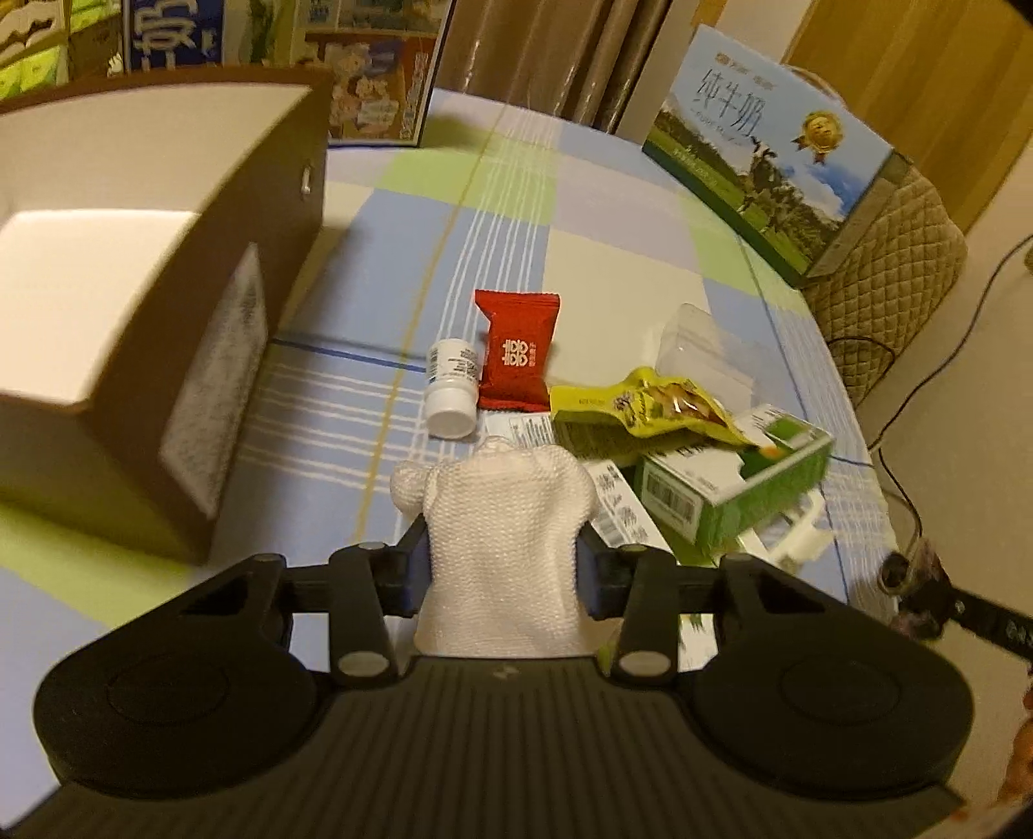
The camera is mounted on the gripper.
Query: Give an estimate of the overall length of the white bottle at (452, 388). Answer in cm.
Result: Roughly 5.2 cm at its longest.
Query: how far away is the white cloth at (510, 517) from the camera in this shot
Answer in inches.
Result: Maybe 5.4 in.
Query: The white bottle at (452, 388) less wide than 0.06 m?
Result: yes
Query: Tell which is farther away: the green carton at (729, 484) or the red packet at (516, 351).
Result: The more distant is the red packet.
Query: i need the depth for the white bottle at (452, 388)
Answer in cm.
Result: It's roughly 23.0 cm from the lens.
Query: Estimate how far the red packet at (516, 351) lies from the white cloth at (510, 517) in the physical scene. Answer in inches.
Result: Somewhere around 5.1 in.
